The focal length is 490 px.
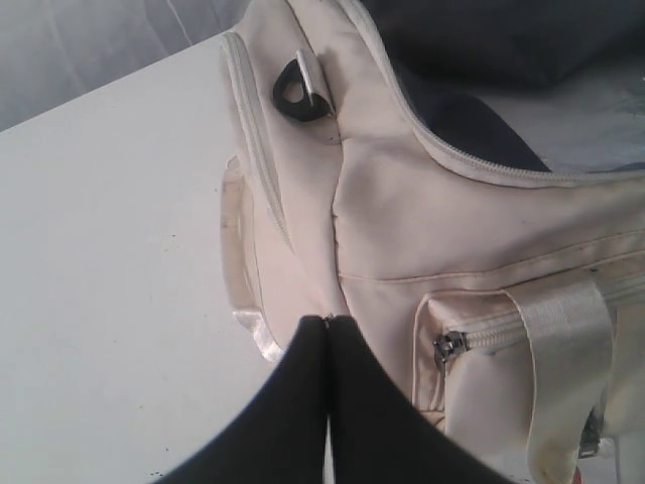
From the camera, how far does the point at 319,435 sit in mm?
75

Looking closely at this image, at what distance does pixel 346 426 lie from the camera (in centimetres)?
7.4

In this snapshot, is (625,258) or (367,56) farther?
(367,56)

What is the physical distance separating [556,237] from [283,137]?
0.455ft

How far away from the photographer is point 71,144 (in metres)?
0.576

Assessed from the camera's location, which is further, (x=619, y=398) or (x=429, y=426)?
(x=619, y=398)

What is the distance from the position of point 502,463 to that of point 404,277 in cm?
18.4

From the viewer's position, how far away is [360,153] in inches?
9.34

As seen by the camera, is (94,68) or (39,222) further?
(94,68)

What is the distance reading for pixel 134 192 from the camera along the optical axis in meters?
0.515

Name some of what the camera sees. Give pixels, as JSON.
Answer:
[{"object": "black strap ring", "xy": [296, 92]}]

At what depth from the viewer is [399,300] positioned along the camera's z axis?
0.218 meters

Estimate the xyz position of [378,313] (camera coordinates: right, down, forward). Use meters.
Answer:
(0.026, 0.042, 0.223)

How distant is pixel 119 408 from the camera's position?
1.266 ft

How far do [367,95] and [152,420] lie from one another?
0.288 metres

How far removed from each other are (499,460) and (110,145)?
488 millimetres

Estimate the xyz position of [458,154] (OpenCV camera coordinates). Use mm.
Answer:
(58, -27, 209)

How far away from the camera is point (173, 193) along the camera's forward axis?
50.4 cm
